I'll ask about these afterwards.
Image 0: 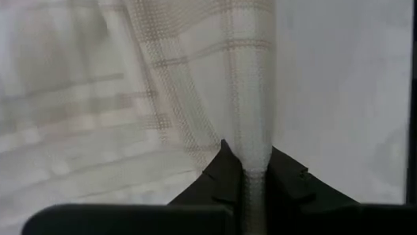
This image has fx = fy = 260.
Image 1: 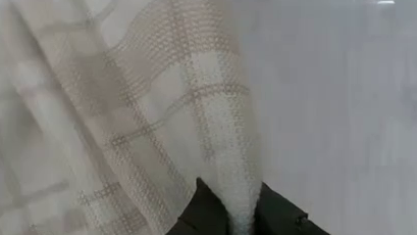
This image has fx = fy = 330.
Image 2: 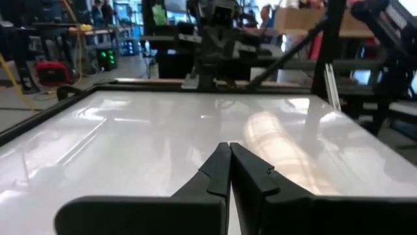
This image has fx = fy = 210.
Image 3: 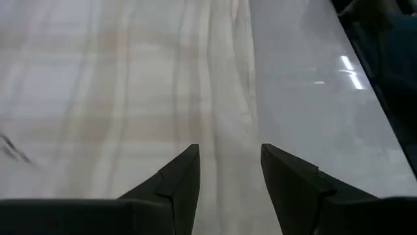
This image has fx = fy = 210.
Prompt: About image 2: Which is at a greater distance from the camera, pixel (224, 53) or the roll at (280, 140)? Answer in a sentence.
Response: Between the roll at (280, 140) and pixel (224, 53), the one that lies farther from the camera is pixel (224, 53).

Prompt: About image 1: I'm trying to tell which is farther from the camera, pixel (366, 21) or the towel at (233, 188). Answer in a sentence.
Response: Given pixel (366, 21) and the towel at (233, 188), the farther one from the lens is pixel (366, 21).

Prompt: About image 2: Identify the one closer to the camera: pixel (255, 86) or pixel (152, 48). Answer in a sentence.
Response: Comparing how far pixel (255, 86) and pixel (152, 48) are from the camera, the nearer is pixel (255, 86).

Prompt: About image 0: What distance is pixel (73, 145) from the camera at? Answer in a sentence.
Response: Measured from the camera, pixel (73, 145) is 17.2 cm away.

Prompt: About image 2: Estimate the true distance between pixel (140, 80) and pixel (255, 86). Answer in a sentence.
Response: The 3D distance between pixel (140, 80) and pixel (255, 86) comes to 43.6 cm.

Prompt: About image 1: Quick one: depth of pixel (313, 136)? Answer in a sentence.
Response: Relative to the camera, pixel (313, 136) sits at a depth of 16.0 cm.

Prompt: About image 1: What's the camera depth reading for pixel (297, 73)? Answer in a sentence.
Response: Pixel (297, 73) has a depth from the camera of 16.3 cm.

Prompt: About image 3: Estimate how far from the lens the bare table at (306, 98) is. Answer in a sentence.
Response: The distance from the camera to the bare table at (306, 98) comes out to 20.1 cm.

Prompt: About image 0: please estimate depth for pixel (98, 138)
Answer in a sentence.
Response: The depth of pixel (98, 138) is 17.0 cm.

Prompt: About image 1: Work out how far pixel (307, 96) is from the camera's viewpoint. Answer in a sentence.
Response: The image puts pixel (307, 96) at a depth of 16.3 cm.

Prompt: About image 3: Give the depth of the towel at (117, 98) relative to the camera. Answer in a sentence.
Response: The z-distance from the camera to the towel at (117, 98) is 17.3 cm.

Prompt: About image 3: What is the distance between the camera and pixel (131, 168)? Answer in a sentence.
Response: In camera coordinates, pixel (131, 168) has a depth of 15.3 cm.

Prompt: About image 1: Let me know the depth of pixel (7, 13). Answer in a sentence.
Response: Relative to the camera, pixel (7, 13) sits at a depth of 14.1 cm.

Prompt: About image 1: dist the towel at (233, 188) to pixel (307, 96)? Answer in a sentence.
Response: The distance of the towel at (233, 188) from pixel (307, 96) is about 9.3 cm.

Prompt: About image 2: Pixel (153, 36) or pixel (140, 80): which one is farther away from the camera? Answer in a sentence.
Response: Out of pixel (153, 36) and pixel (140, 80), the one further from the camera is pixel (153, 36).

